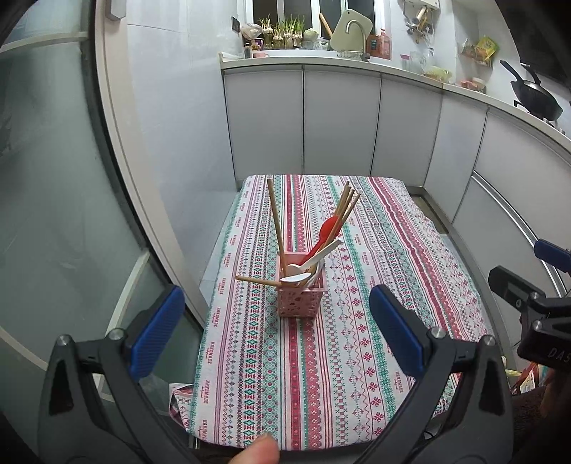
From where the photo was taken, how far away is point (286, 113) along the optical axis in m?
1.00

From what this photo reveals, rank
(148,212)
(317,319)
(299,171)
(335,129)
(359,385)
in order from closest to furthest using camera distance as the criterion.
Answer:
(359,385), (148,212), (317,319), (335,129), (299,171)

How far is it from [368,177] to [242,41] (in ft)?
4.20

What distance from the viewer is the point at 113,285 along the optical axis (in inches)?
9.79

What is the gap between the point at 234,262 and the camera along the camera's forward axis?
468 millimetres

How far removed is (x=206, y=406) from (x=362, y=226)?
1.767 feet

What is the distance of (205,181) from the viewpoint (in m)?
0.84

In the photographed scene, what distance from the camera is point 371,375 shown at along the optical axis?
26.6 centimetres

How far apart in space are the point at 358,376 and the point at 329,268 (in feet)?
0.77

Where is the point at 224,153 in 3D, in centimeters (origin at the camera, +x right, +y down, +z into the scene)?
(-25.7, -35.2, 104.5)

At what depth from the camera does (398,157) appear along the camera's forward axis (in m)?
1.08

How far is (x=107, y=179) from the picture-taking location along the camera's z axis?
0.785 feet

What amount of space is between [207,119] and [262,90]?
334mm

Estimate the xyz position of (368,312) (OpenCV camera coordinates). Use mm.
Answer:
(173, 165, 360)

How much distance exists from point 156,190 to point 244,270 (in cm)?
23.7

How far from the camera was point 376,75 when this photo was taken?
2.673 ft

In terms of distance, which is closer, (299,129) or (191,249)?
(191,249)

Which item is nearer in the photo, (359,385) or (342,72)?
(359,385)

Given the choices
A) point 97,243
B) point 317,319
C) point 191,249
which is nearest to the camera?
point 97,243

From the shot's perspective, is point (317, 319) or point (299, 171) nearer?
point (317, 319)

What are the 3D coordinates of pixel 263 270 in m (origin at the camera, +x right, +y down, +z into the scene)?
(-0.024, 0.096, 0.449)

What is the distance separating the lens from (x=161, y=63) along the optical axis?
42.4 cm

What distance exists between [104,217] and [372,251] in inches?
20.83
